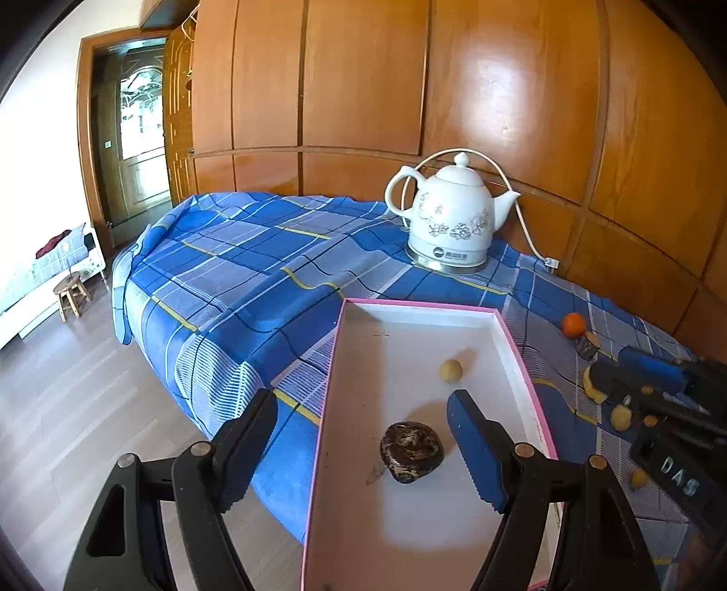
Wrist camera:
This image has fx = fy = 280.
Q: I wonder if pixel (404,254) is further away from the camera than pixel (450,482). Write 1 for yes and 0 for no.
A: 1
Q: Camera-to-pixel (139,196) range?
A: 105.5 inches
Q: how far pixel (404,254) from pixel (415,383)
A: 11.3 inches
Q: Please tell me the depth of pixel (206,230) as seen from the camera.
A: 23.2 inches
